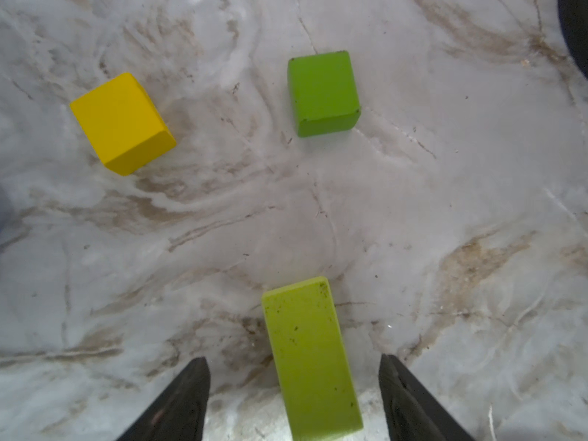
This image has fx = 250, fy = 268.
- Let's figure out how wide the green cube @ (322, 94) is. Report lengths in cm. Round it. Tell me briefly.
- Best guess: 3 cm.
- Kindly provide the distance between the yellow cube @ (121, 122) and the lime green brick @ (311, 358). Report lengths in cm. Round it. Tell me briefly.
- Roughly 12 cm.
